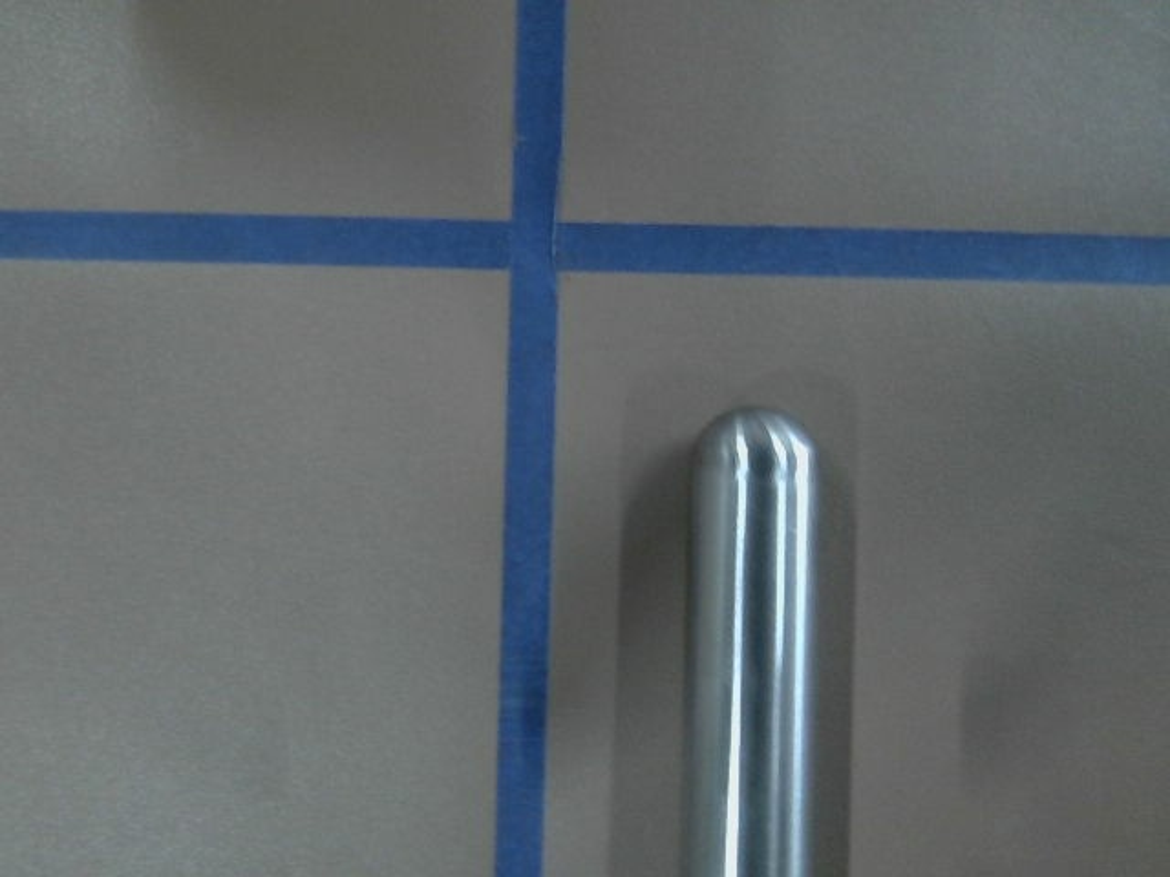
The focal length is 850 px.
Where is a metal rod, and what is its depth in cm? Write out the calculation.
Pixel: (754, 539)
Endpoints: (690, 642), (813, 644)
Span in pixels = √((813 - 690)² + (644 - 642)²) = 123 px
Physical span ≈ 2.4 cm
Depth = focal length · physical span / span in pixels = 850 · 2.4 / 123 = 16.6 cm
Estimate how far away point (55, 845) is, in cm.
17.5
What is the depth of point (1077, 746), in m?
0.176
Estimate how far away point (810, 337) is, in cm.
17.3
